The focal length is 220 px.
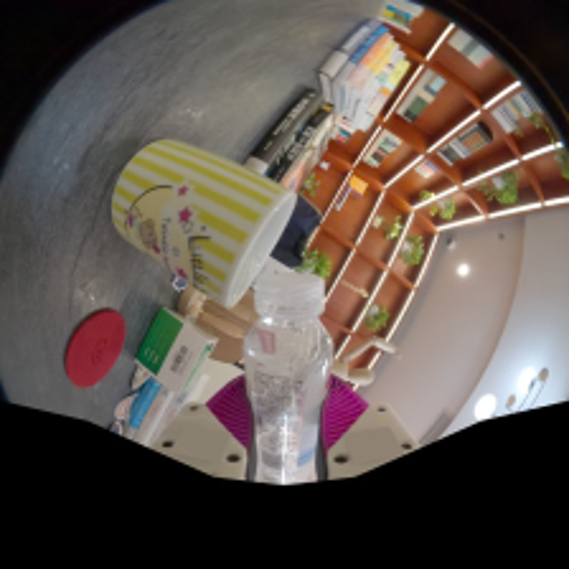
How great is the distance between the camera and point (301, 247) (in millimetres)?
992

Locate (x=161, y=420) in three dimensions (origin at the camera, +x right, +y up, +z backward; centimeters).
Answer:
(-20.3, -22.4, -26.5)

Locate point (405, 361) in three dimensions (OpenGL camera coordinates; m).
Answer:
(1.320, -0.871, -2.090)

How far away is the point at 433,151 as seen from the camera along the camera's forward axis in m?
1.22

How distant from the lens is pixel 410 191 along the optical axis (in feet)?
7.45

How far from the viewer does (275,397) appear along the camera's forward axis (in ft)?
0.31

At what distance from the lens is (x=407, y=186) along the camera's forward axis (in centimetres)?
220.8

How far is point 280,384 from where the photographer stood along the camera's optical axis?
3.60 inches

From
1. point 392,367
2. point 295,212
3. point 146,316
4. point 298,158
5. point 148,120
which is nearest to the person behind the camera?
point 148,120

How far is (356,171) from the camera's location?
2256mm

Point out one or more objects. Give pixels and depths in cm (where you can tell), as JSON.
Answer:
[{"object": "clear bottle", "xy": [288, 382]}, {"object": "yellow-striped cup", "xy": [209, 217], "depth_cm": 8.7}, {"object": "desk", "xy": [102, 420]}]

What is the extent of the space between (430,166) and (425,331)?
1710 millimetres

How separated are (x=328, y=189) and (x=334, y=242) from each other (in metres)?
0.67

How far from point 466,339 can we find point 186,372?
7.031 feet

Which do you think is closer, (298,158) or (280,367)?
(280,367)

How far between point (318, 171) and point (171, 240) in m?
2.76

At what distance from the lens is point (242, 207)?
0.09 m
